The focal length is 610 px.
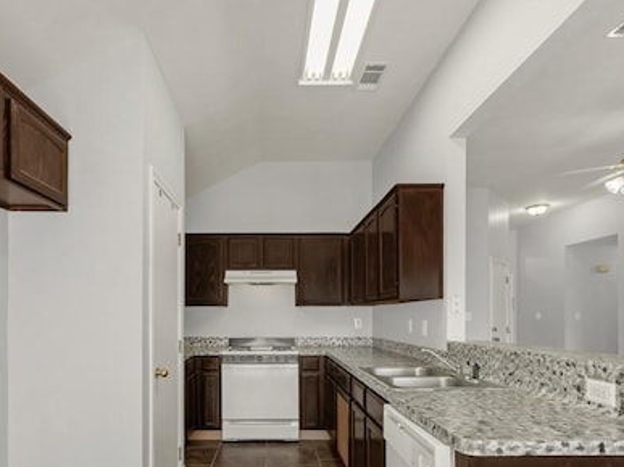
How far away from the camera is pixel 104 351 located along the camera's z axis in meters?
3.19

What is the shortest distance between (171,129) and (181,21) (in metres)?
1.19

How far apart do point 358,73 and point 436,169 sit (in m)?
0.91

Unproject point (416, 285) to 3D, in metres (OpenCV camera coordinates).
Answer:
(0.71, 0.36, 4.19)

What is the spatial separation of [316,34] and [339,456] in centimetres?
373

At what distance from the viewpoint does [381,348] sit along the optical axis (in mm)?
6639

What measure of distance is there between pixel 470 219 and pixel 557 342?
4.46 m

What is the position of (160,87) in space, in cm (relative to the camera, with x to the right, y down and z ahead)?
(-99, -95, 388)

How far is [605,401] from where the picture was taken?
7.77 feet

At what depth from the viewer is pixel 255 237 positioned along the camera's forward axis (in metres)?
7.04

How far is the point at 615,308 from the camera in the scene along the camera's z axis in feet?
35.8

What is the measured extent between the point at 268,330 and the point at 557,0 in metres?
5.33

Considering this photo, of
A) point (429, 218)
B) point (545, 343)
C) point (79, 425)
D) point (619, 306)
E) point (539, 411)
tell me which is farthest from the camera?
point (545, 343)

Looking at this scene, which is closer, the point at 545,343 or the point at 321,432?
the point at 321,432

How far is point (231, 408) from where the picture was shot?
6239mm

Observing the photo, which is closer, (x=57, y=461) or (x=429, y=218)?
(x=57, y=461)

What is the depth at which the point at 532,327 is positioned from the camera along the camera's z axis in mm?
12039

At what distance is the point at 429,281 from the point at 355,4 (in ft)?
6.35

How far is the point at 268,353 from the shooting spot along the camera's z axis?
21.0 feet

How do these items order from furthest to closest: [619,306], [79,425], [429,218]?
[619,306], [429,218], [79,425]

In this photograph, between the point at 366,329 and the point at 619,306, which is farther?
the point at 619,306

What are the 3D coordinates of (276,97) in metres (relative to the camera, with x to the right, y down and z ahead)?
(-0.30, -1.12, 4.98)

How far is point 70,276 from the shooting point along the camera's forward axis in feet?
10.5
